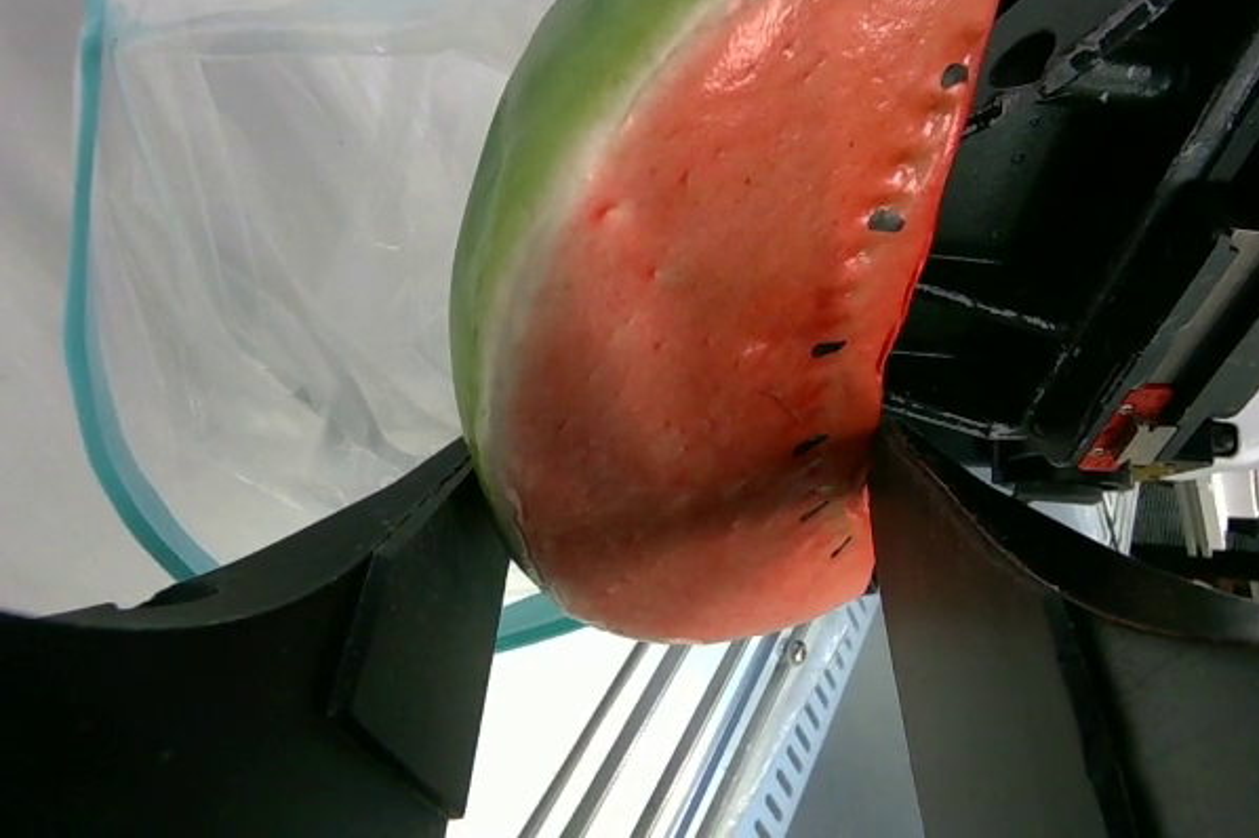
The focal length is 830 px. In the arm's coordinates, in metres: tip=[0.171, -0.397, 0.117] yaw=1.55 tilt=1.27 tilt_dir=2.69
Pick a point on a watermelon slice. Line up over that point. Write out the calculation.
Watermelon slice: pixel (700, 226)
Going straight down, the gripper lands at: (381, 452)
Offset right in the picture ≈ -0.046 m, after correcting for the viewing angle (in raw pixels, the point is right of the landing spot)
Offset up in the picture ≈ 0.021 m
Picture right, in the arm's axes = (cos(yaw), sin(yaw)) = (cos(1.55), sin(1.55)) = (0.021, 1.000)
Picture up, in the arm's axes = (-sin(yaw), cos(yaw)) = (-1.000, 0.021)
Move = offset right · picture right + offset up · picture up = -0.046 · (0.021, 1.000) + 0.021 · (-1.000, 0.021) = (-0.022, -0.046) m
Target = tip + move = (0.171, -0.397) + (-0.022, -0.046) = (0.149, -0.443) m
Distance to move = √((-0.022)² + (-0.046)²) = 0.051 m
Lined up to begin with (within 0.02 m)? 0.051 ≥ 0.02, so no
